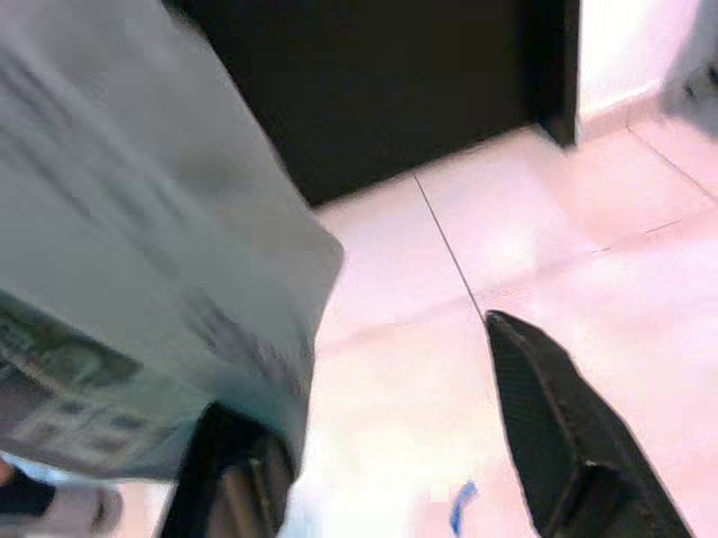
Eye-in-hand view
Camera-to-spot at 635,269 range?
(a) 336.6 cm
(b) 139.6 cm
(c) 216.8 cm
(d) 89.9 cm
(d) 89.9 cm
What's the distance from my viewpoint to the spot at 458,499?
(a) 165.7 cm
(b) 75.2 cm
(c) 111.6 cm
(d) 246.1 cm
(b) 75.2 cm
Range to the spot at 671,72?
(a) 105.9 cm
(b) 50.3 cm
(a) 105.9 cm
